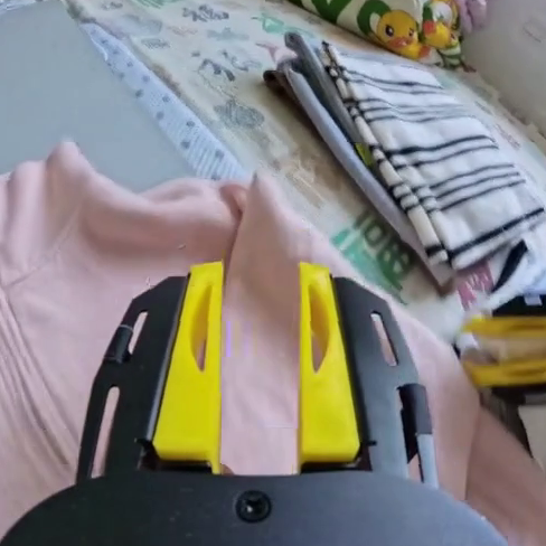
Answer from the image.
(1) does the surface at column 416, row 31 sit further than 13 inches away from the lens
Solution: Yes.
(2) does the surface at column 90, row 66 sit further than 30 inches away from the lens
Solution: No.
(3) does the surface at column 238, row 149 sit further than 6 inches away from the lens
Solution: Yes.
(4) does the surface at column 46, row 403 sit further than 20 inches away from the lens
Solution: No.
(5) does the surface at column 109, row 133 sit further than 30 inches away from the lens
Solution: No.
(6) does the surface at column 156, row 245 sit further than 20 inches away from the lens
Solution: No.
